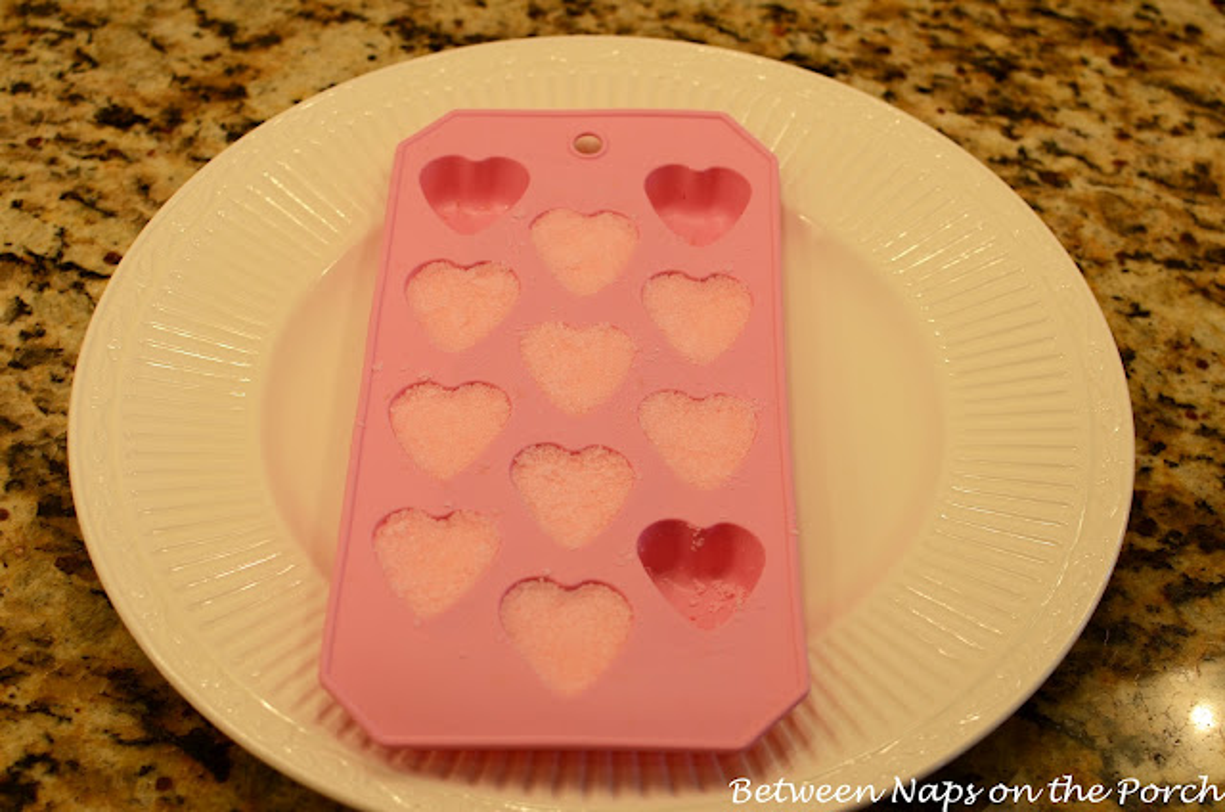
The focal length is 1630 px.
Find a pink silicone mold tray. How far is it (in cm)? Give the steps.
Position in the image: (575, 445)
Edge pixels: (552, 744), (592, 112)
Size in pixels = sqrt((592 - 552)^2 + (744 - 112)^2) = 633 px
Real size ≈ 16.4 cm
Depth = focal length * real size / size in pixels = 1630 * 16.4 / 633 = 42.2 cm
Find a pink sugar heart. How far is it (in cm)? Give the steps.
Position in the image: (567, 631)
Edge pixels: (502, 611), (623, 646)
Size in pixels = sqrt((623 - 502)^2 + (646 - 611)^2) = 126 px
Real size ≈ 3.1 cm
Depth = focal length * real size / size in pixels = 1630 * 3.1 / 126 = 40.1 cm
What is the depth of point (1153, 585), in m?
0.450
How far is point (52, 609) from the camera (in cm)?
43.5
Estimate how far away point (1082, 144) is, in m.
0.542
